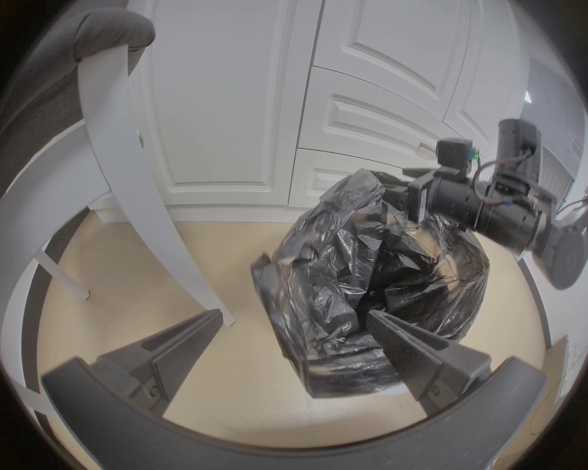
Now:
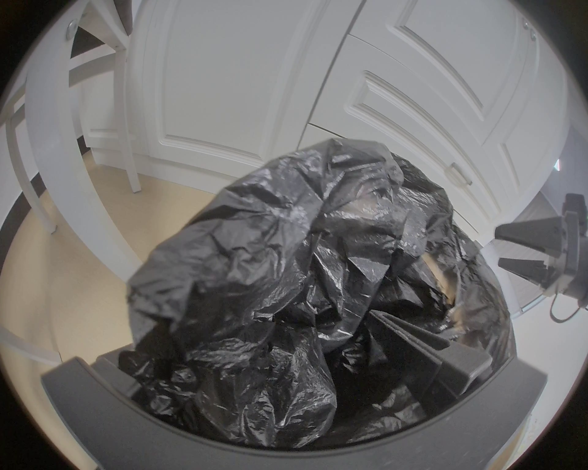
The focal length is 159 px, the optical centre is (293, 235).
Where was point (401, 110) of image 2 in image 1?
[368, 117]
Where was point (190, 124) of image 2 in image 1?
[196, 170]
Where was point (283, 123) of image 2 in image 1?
[277, 153]
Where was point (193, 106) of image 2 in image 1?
[196, 154]
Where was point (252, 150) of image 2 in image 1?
[256, 180]
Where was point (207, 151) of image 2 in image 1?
[217, 189]
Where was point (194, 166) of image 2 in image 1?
[207, 204]
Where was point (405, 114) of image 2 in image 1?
[372, 119]
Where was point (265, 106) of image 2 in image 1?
[260, 142]
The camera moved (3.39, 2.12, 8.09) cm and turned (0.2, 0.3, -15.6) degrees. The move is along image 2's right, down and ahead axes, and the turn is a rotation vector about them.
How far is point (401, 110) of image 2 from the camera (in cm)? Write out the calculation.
Match in image 1: (368, 117)
Lens distortion: too large to triangulate
Estimated depth ≈ 21.4 cm
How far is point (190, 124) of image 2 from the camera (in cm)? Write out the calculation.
Match in image 1: (196, 170)
Lens distortion: too large to triangulate
Estimated depth ≈ 27.2 cm
